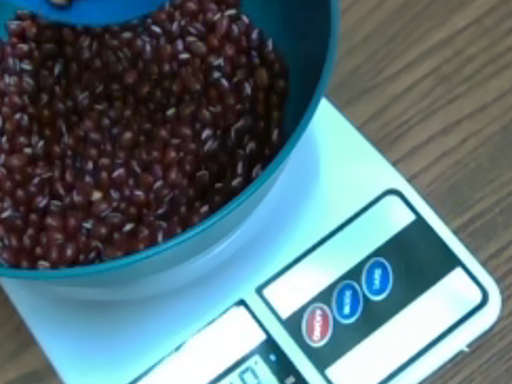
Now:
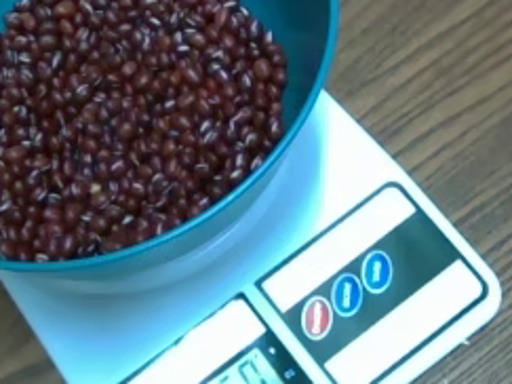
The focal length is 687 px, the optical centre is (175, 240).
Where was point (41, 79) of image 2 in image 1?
[42, 87]
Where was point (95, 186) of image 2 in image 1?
[97, 194]
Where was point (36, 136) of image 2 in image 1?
[38, 143]
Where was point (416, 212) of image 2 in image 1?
[416, 219]
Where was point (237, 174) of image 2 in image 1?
[237, 181]
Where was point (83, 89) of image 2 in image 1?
[84, 97]
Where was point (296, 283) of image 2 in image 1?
[296, 290]
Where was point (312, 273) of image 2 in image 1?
[313, 280]
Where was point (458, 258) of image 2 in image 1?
[458, 265]
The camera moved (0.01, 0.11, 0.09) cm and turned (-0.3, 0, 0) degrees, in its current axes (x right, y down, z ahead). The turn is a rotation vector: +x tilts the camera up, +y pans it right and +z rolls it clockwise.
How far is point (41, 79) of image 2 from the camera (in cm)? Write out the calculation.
Same point in image 1: (42, 87)
Lens distortion: small
With the camera's turn undone = (42, 87) rotated by (0.3, 0, 0) degrees = (42, 83)
Disparity in y = 83 - 79 = 4 px, too small to triangulate
Depth by eye: about 27.0 cm
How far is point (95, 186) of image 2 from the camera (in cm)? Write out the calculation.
Same point in image 1: (97, 194)
Lens distortion: small
With the camera's turn undone = (97, 194) rotated by (0.3, 0, 0) degrees = (97, 190)
Disparity in y = 190 - 186 = 4 px, too small to triangulate
Depth by eye: about 24.8 cm
